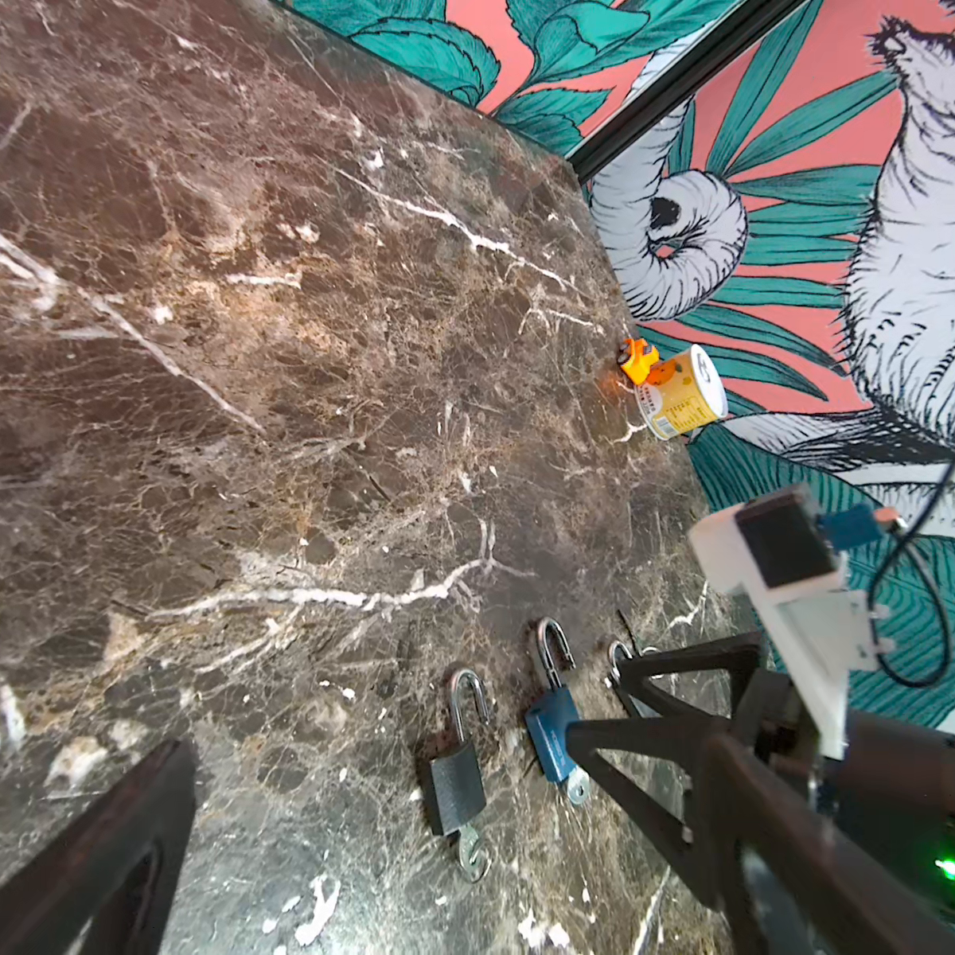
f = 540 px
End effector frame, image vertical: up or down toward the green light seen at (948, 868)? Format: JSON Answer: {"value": "down"}
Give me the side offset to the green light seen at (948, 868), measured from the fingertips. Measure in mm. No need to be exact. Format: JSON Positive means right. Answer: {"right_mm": 170}
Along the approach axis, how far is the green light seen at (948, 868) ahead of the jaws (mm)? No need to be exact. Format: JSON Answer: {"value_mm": 39}
